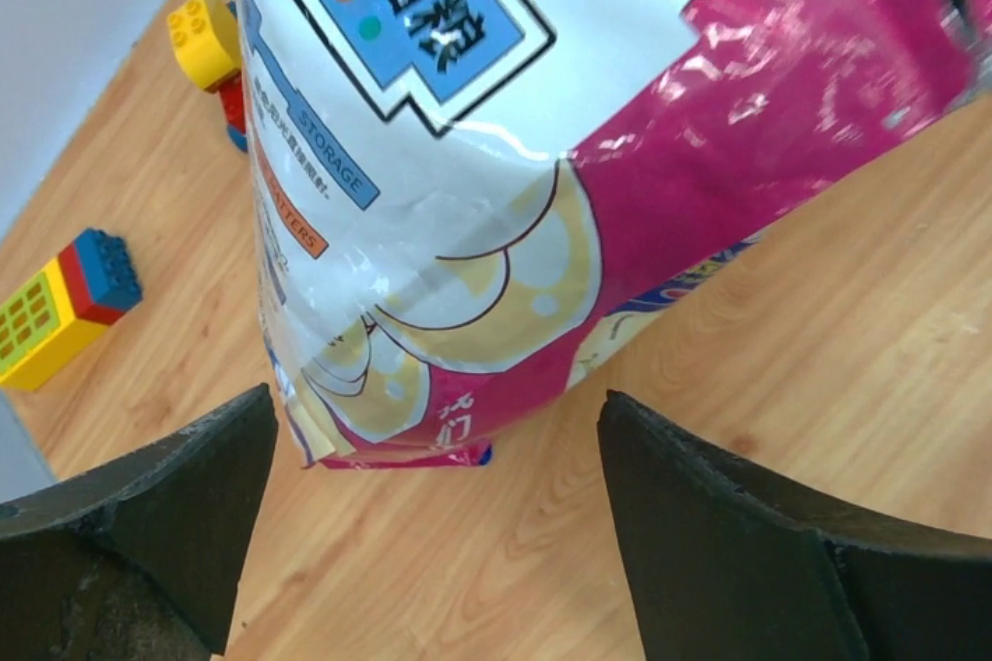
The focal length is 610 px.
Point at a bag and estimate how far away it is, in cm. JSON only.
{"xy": [533, 147], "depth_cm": 9.2}
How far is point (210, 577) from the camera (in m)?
0.106
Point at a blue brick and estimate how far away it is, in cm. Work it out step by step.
Pixel: (108, 270)
Opposite edges: (96, 230), (121, 309)
Size in the image = √((121 − 96)² + (309 − 230)²) = 83 px
Physical size ≈ 6.6 cm
Distance from the camera = focal length × physical size ÷ size in the image = 610 × 6.6 ÷ 83 = 48.5 cm
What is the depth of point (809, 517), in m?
0.077
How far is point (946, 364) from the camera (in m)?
0.274
